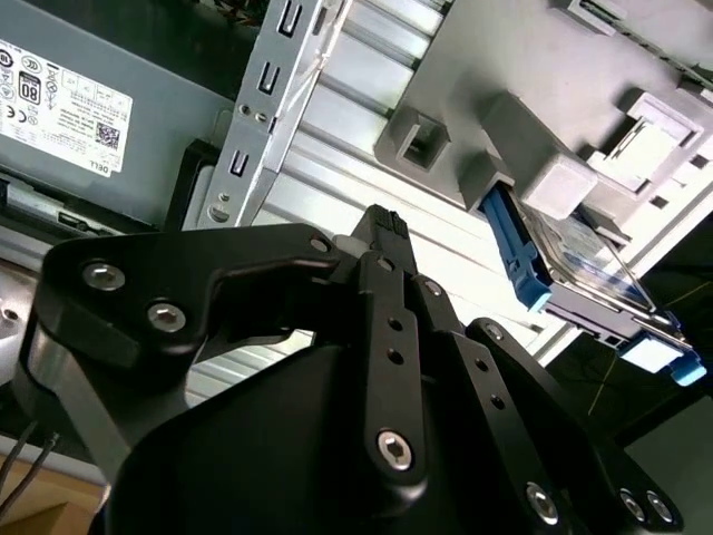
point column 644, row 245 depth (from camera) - 0.388m
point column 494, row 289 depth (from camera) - 0.424m
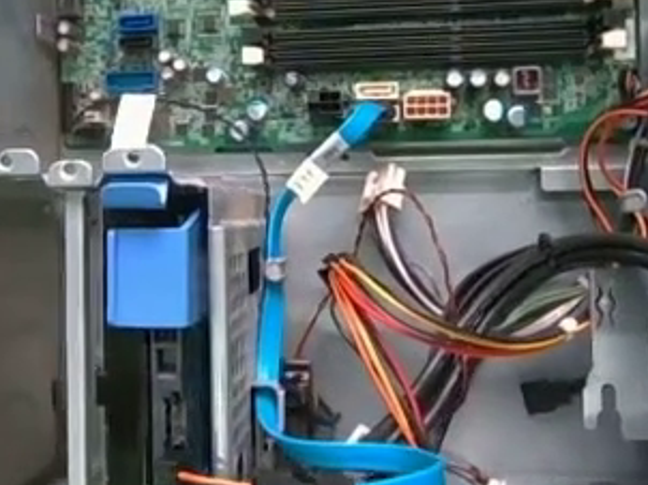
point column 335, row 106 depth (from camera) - 0.349m
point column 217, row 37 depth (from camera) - 0.360m
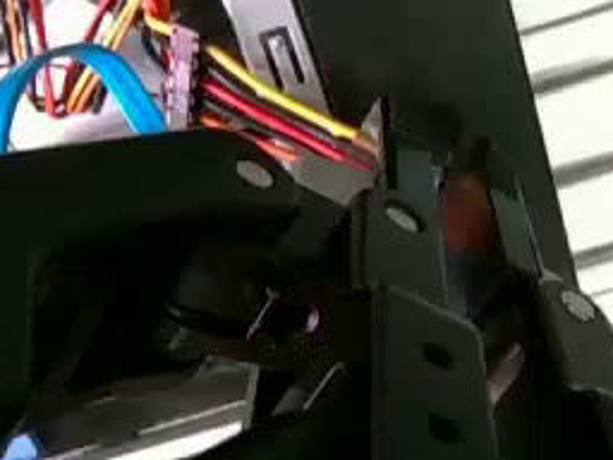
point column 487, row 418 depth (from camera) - 0.087m
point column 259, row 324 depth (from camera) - 0.114m
